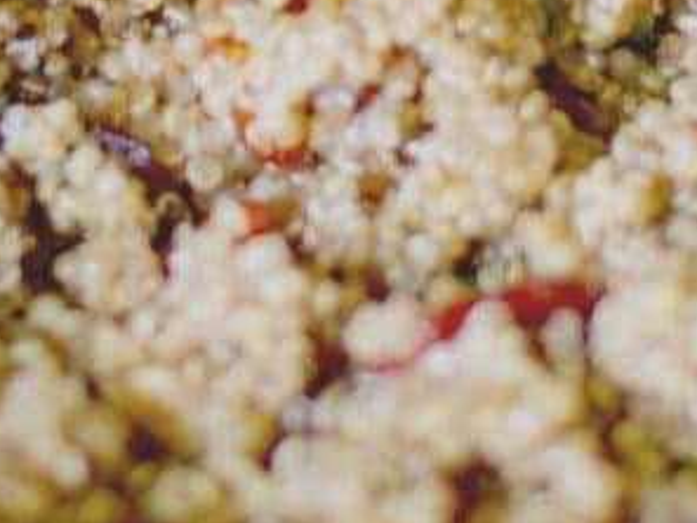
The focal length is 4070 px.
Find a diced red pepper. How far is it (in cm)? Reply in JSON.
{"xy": [516, 305], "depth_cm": 30.8}
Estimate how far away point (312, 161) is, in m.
0.32
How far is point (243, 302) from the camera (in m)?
0.31
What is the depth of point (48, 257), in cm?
31.7
